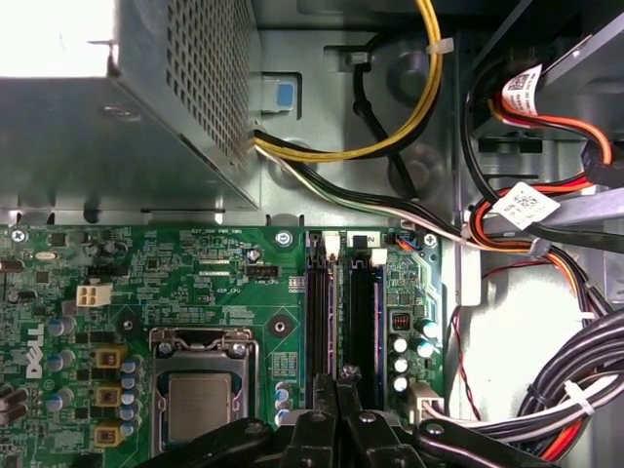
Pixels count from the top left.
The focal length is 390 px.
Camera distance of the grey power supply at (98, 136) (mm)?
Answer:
Estimated at 79 mm.
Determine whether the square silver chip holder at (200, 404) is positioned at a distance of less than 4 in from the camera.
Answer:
no
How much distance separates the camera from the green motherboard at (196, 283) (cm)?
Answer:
Somewhere near 19.2 cm.
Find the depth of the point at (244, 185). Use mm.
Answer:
Its depth is about 157 mm.
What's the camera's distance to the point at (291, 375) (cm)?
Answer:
Estimated at 19.0 cm.
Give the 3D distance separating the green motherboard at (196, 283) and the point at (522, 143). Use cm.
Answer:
18.2 cm
